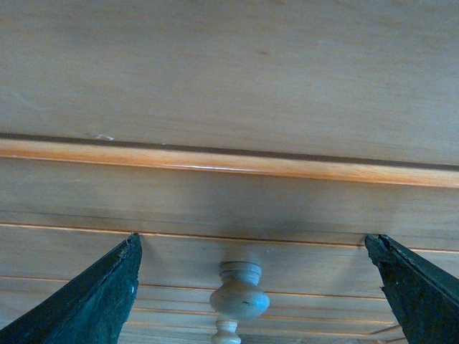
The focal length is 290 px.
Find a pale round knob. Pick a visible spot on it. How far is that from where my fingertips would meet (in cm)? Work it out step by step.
Where the fingertips would meet: pixel (252, 239), depth ≈ 10.0 cm
Pale round knob: pixel (240, 297), depth ≈ 11.1 cm
Forward = object depth - fingertip depth = 11.1 - 10.0 = 1.1 cm
Right of the fingertips ≈ -0.4 cm
Down from the fingertips ≈ 2.5 cm
Total distance = sqrt(forward^2 + right^2 + down^2) = sqrt(1.1^2 + (-0.4)^2 + 2.5^2) = 2.8 cm
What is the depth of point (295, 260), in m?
0.12
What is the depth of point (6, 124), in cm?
6.5
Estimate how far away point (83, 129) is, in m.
0.07
